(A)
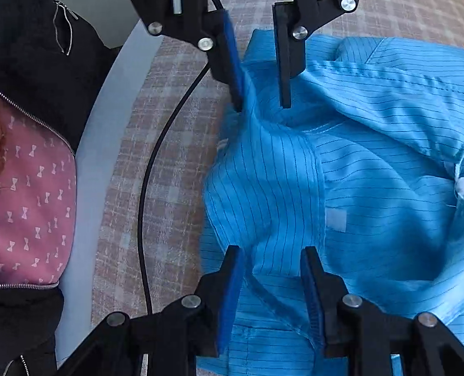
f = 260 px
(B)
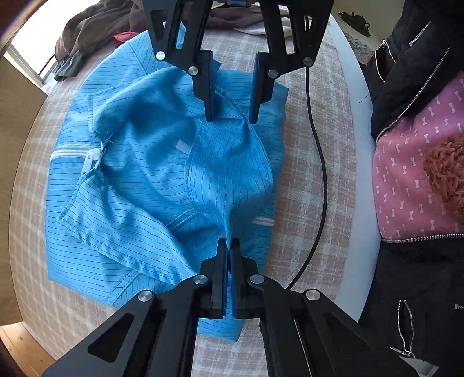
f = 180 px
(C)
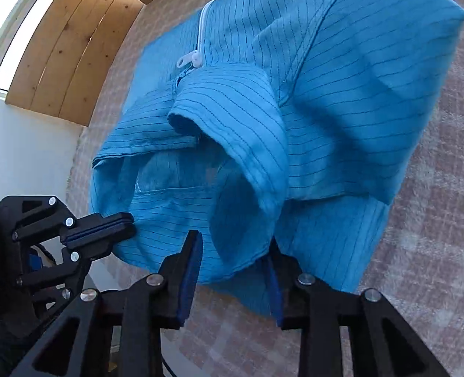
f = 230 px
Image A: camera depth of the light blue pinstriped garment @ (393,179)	137 mm
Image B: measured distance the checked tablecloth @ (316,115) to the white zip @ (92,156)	265 mm
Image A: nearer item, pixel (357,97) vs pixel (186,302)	pixel (186,302)
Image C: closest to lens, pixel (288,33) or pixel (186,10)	pixel (288,33)
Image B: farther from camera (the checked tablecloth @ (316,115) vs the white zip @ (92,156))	the checked tablecloth
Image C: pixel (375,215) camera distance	103 mm
